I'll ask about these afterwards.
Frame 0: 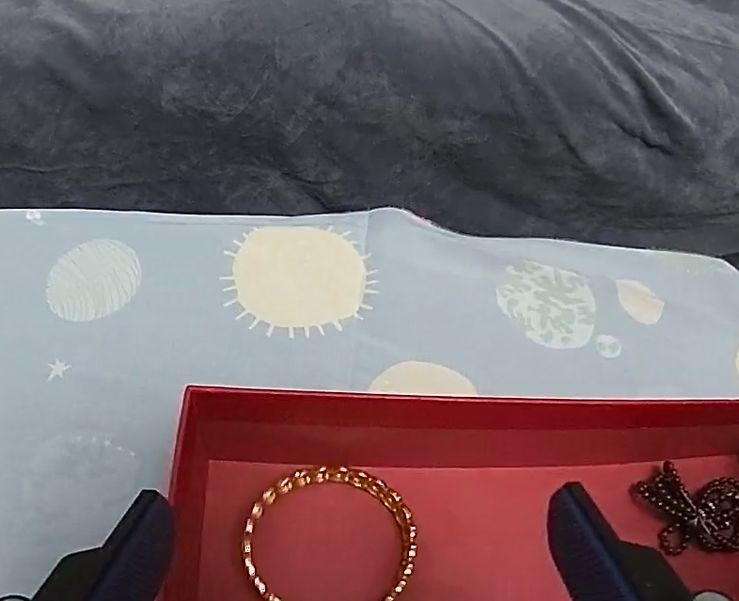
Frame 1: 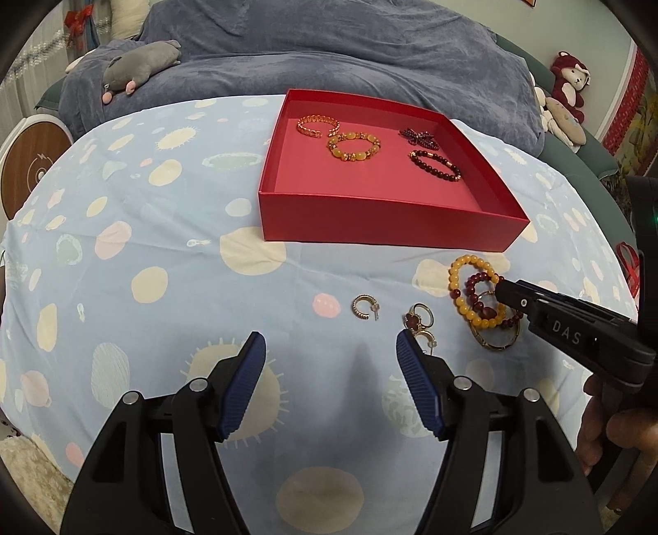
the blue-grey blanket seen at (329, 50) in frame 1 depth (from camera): 33.0 in.
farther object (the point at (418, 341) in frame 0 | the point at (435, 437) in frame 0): The point at (418, 341) in frame 0.
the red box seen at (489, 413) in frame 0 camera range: 7.0 in.
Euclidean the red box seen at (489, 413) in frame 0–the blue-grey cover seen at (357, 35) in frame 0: 21.3 in.
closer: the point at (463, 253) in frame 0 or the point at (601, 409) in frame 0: The point at (601, 409) in frame 0.
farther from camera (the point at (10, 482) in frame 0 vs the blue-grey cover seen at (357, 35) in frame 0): The blue-grey cover seen at (357, 35) in frame 0.
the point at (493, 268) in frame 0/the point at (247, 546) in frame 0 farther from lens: The point at (493, 268) in frame 0.
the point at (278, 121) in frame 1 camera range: 8.7 in.
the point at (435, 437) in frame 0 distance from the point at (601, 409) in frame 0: 2.3 in.
